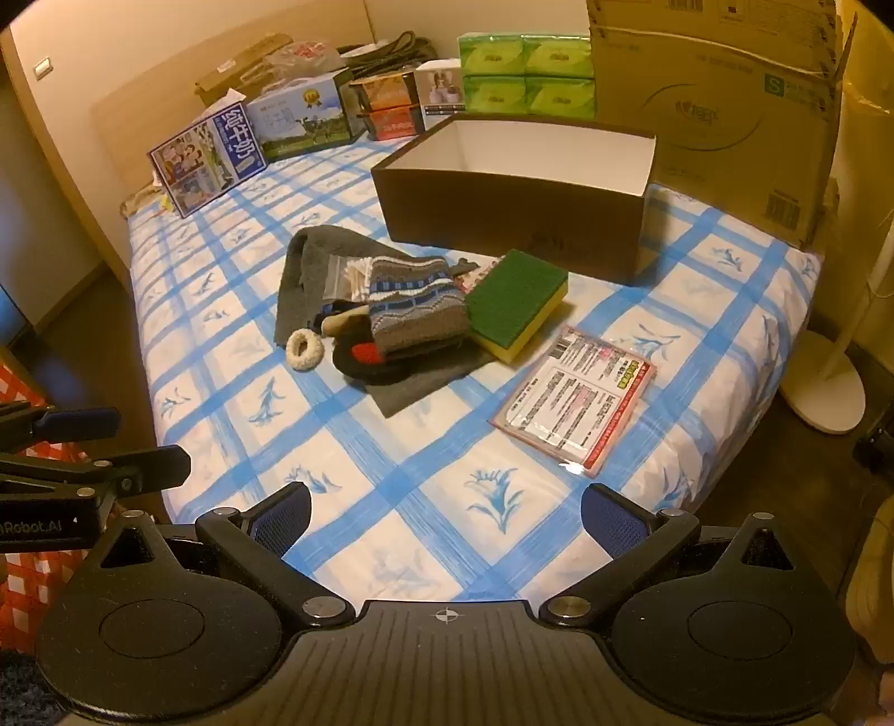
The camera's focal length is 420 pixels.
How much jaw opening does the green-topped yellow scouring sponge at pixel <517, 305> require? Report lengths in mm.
approx. 76 mm
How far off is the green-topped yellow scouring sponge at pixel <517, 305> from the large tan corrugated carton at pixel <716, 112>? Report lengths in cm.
approx. 45.0 cm
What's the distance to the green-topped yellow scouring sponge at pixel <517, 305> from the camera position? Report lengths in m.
approx. 0.393 m
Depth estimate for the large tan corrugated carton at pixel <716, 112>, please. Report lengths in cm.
approx. 41.1 cm
